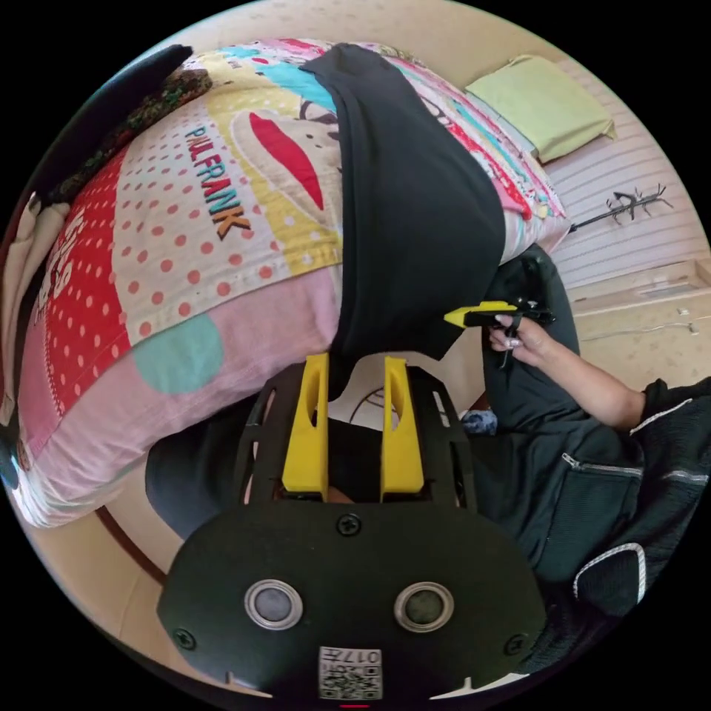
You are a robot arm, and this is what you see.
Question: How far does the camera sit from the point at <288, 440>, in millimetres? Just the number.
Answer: 75

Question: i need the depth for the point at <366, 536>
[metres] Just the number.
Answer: 0.043

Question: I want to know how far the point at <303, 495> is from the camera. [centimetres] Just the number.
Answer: 6.0

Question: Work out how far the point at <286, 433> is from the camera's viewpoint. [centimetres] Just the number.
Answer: 7.7

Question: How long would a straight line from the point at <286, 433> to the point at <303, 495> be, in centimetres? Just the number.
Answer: 2.5

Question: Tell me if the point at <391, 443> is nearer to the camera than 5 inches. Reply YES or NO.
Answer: YES

